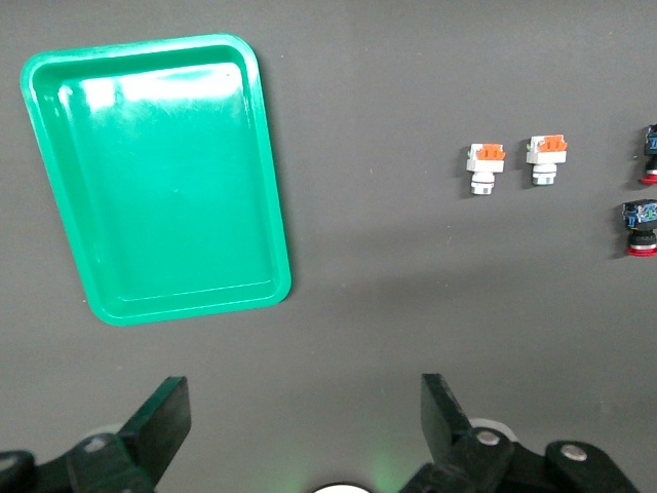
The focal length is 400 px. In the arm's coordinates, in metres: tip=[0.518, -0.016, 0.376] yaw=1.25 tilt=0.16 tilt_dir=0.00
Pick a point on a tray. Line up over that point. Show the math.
Tray: at (151, 130)
Where the gripper would land: (308, 229)
Offset right in the image ~ -0.189 m
Offset up in the image ~ 0.130 m
Image right, in the arm's axes = (cos(yaw), sin(yaw)) = (cos(1.25), sin(1.25)) = (0.315, 0.949)
Image up, in the arm's axes = (-sin(yaw), cos(yaw)) = (-0.949, 0.315)
Move = offset right * image right + offset up * image up = -0.189 * (0.315, 0.949) + 0.130 * (-0.949, 0.315) = (-0.183, -0.138) m
Goal = tip + move = (0.518, -0.016) + (-0.183, -0.138) = (0.335, -0.154) m
Distance to move = sqrt((-0.183)**2 + (-0.138)**2) = 0.229 m
Lined up to begin with (within 0.02 m)? 0.229 >= 0.02, so no
